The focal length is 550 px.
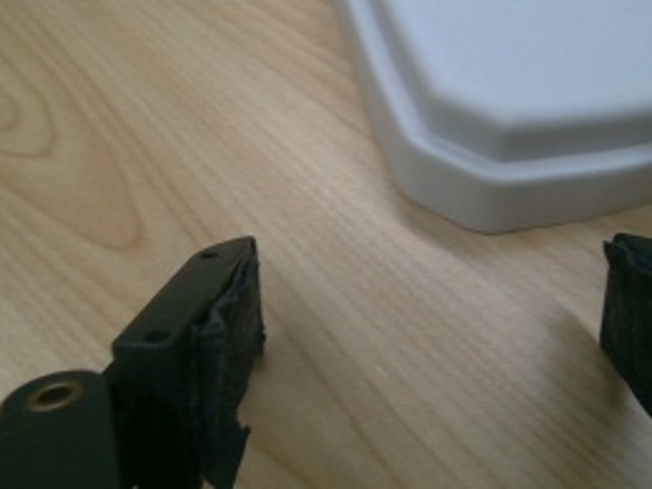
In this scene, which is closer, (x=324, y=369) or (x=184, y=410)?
(x=184, y=410)

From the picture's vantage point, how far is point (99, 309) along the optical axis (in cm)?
11.7

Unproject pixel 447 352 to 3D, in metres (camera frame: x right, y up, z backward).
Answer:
(0.024, -0.021, -0.106)

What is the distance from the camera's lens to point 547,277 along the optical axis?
0.11 metres

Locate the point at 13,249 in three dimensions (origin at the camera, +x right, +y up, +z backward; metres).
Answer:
(-0.066, -0.001, -0.125)

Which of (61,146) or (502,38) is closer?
(502,38)

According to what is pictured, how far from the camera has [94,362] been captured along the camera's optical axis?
0.11 metres

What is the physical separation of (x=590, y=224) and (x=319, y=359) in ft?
0.22

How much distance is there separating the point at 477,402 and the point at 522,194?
0.04m

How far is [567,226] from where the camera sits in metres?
0.12

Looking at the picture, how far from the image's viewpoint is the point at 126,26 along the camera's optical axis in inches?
6.23

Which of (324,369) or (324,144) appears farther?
(324,144)

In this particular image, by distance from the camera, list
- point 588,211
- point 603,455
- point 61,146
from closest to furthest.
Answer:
point 603,455
point 588,211
point 61,146

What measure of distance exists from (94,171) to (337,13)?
0.08 metres

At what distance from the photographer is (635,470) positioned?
0.09m

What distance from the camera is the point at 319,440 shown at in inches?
3.96

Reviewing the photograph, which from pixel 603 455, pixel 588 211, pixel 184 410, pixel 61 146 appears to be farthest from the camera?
pixel 61 146

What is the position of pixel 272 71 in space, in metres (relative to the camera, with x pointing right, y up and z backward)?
(-0.014, 0.046, -0.147)

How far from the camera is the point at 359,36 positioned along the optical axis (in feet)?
0.41

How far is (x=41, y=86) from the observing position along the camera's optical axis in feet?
0.49

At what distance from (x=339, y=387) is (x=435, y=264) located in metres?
0.03
